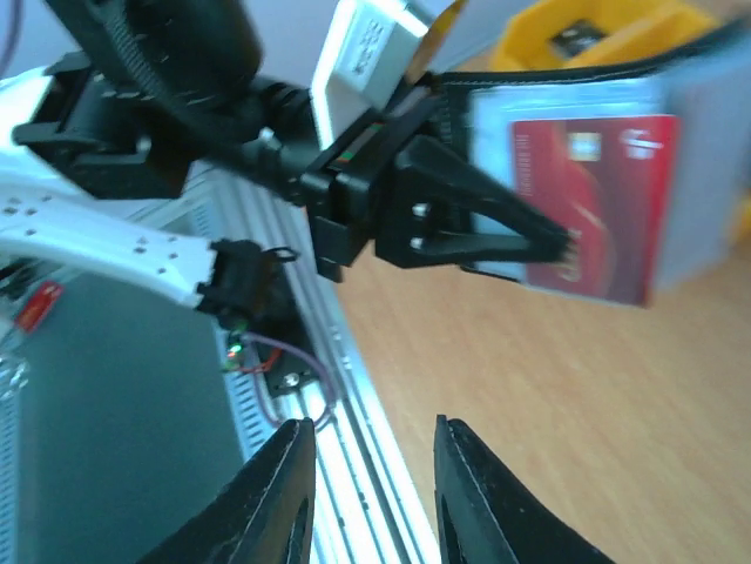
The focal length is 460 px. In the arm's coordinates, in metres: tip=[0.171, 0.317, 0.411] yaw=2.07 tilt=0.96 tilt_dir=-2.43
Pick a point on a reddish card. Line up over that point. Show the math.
Reddish card: at (595, 175)
Where the gripper would land: (498, 499)
Gap right in the picture ~ 0.068 m
Gap up in the picture ~ 0.100 m
Picture right, in the arm's axes = (cos(yaw), sin(yaw)) = (cos(2.07), sin(2.07)) = (-0.479, 0.878)
Picture up, in the arm's axes = (-sin(yaw), cos(yaw)) = (-0.878, -0.479)
Move = gap right * picture right + gap up * picture up = 0.068 * (-0.479, 0.878) + 0.100 * (-0.878, -0.479) = (-0.120, 0.012) m
Goal = tip + move = (0.171, 0.317) + (-0.120, 0.012) = (0.051, 0.329) m
Length of the move = sqrt((-0.120)**2 + 0.012**2) = 0.121 m
Lined up before moving (within 0.02 m)? 0.121 >= 0.02, so no
